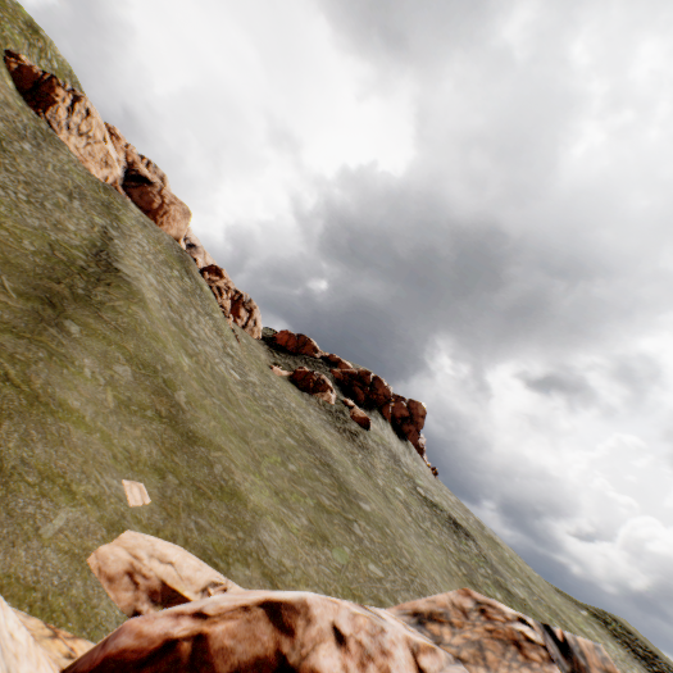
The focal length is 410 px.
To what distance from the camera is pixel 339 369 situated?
61521 mm

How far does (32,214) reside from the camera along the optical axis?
2524cm

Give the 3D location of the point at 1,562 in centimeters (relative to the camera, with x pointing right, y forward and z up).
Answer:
(-659, 829, -444)

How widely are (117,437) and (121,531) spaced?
13.6ft

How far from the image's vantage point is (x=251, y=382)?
37.1 meters

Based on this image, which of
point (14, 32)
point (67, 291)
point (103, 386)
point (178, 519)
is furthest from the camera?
point (14, 32)

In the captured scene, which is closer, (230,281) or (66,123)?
(66,123)

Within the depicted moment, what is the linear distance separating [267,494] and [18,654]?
662 inches

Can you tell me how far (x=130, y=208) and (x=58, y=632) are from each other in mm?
46645

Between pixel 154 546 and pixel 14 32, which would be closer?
pixel 154 546

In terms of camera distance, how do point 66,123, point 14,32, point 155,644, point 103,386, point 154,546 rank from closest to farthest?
point 155,644, point 154,546, point 103,386, point 66,123, point 14,32

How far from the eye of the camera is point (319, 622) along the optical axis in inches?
261

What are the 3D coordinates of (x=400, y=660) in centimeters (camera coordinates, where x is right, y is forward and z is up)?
(116, 746, -585)

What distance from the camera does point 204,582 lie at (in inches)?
451

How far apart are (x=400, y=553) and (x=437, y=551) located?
472 inches

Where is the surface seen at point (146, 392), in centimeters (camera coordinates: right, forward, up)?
(-854, 1872, -253)

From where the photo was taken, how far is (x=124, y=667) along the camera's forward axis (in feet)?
17.2

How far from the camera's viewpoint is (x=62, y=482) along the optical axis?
10928mm

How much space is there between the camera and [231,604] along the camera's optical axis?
636 centimetres

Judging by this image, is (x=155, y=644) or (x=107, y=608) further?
(x=107, y=608)

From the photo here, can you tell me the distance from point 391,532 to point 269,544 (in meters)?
13.8

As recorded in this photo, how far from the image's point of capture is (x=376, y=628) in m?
7.50

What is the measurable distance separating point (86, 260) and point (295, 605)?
25077mm
